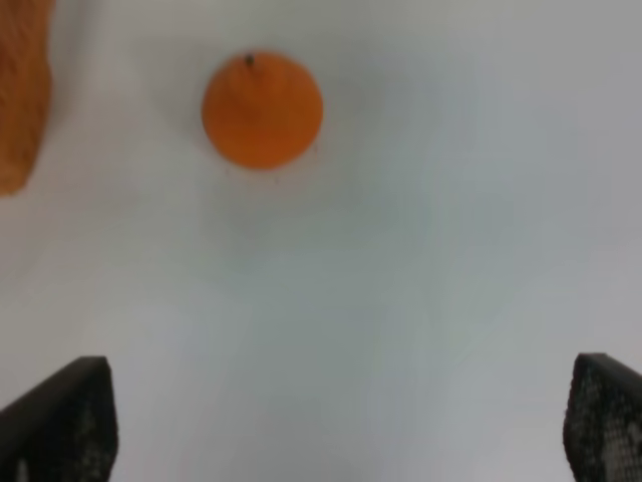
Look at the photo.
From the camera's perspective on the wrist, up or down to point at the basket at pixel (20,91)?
up

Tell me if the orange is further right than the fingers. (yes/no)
no

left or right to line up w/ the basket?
left

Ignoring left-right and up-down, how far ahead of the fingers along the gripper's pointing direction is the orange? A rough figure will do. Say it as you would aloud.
twenty-nine centimetres

